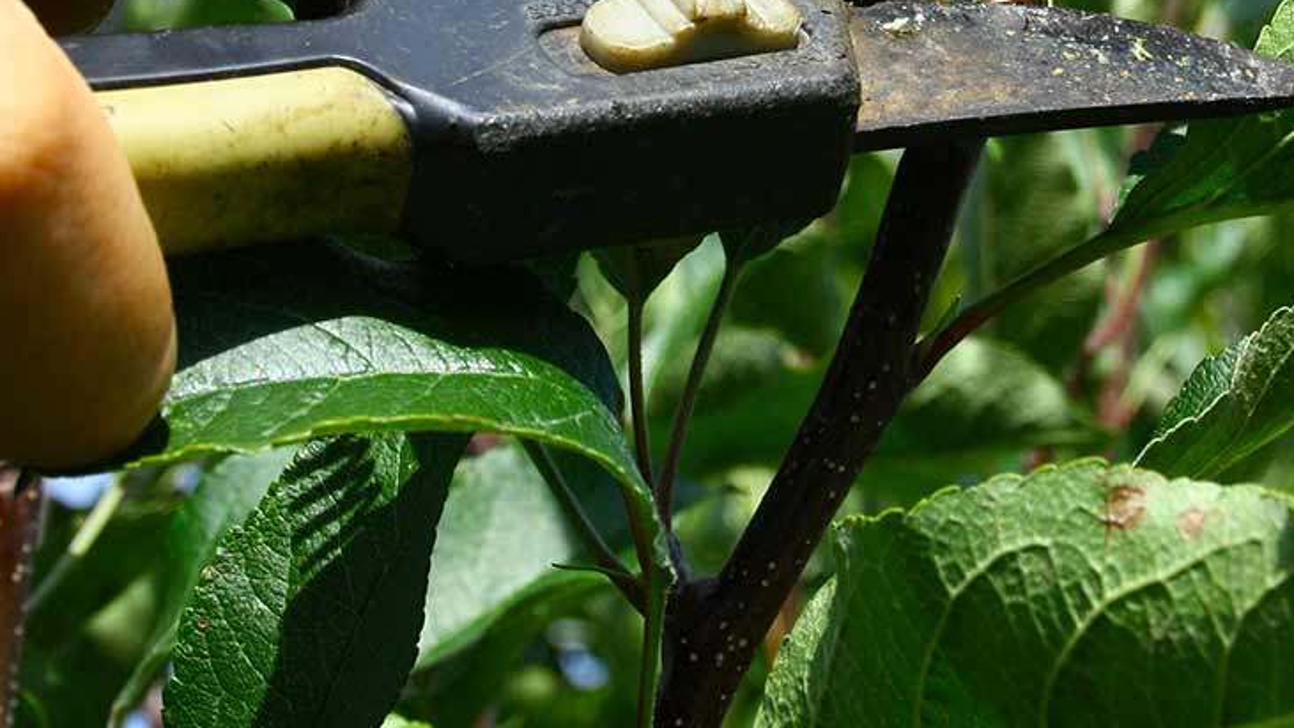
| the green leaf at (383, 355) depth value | 33cm |
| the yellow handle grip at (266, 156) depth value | 32cm |
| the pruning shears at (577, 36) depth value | 35cm |
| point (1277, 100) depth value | 37cm |
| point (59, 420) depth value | 31cm |
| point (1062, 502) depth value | 33cm |
